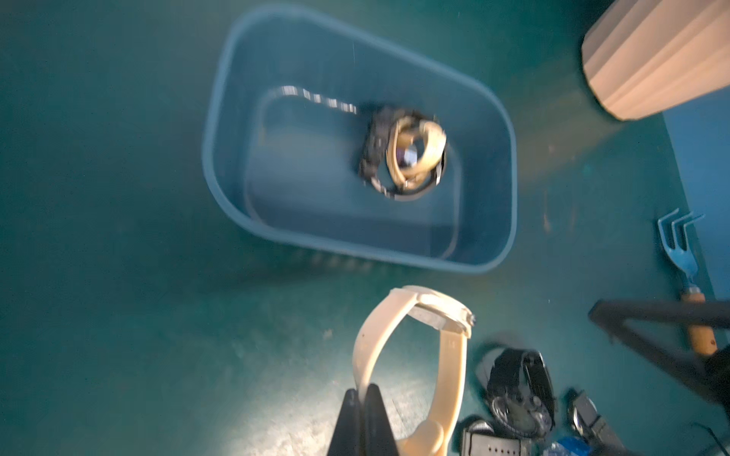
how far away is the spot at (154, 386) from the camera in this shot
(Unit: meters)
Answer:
0.184 m
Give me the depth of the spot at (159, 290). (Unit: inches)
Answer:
7.6 in
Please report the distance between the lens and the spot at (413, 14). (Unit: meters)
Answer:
0.309 m
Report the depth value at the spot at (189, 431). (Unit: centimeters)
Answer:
18.6 cm
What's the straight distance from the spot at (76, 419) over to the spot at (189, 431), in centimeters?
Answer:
7.0 cm
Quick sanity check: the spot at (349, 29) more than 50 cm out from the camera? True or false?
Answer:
false
